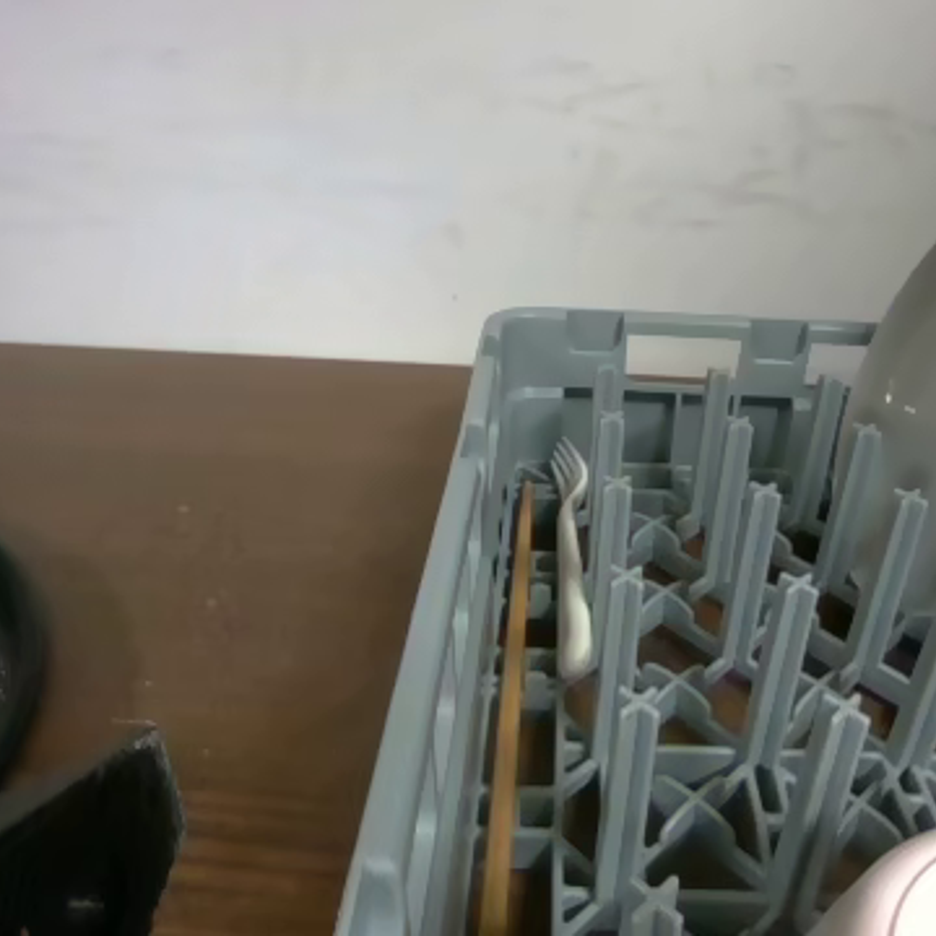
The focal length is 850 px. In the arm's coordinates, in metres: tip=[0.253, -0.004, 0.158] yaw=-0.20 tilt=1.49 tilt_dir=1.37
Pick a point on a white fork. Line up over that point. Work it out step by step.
White fork: at (568, 458)
Spot straight below the gripper: below the picture
Offset right in the picture ≈ 0.001 m
Offset up in the picture ≈ 0.323 m
Picture right, in the arm's axes = (cos(yaw), sin(yaw)) = (cos(-0.20), sin(-0.20)) = (0.980, -0.199)
Picture up, in the arm's axes = (-sin(yaw), cos(yaw)) = (0.199, 0.980)
Move = offset right × picture right + offset up × picture up = 0.001 × (0.980, -0.199) + 0.323 × (0.199, 0.980) = (0.065, 0.316) m
New position = tip + move = (0.253, -0.004) + (0.065, 0.316) = (0.318, 0.312) m
Distance to move = √(0.065² + 0.316²) = 0.323 m
Lined up to begin with (within 0.02 m)? 0.323 ≥ 0.02, so no
